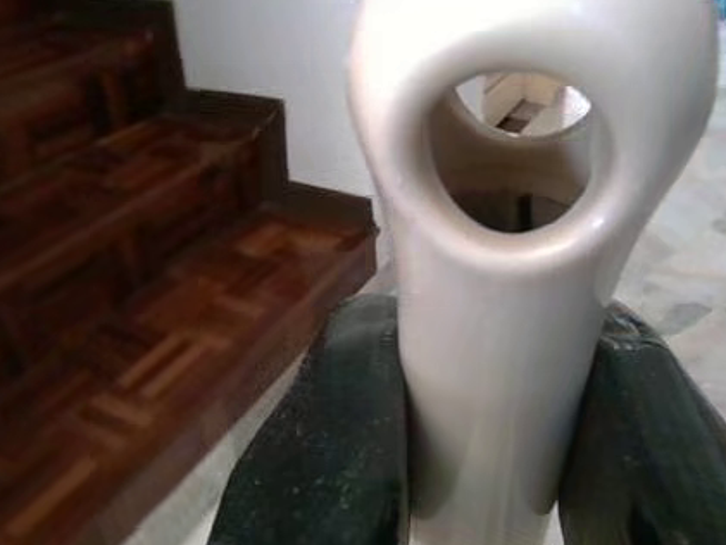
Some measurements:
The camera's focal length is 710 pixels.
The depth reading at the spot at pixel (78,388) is 95.0 centimeters.
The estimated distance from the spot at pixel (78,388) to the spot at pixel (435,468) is 95.8 centimeters.
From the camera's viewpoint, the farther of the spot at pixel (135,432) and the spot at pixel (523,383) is the spot at pixel (135,432).
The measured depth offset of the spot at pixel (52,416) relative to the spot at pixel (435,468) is 83.6 centimeters.
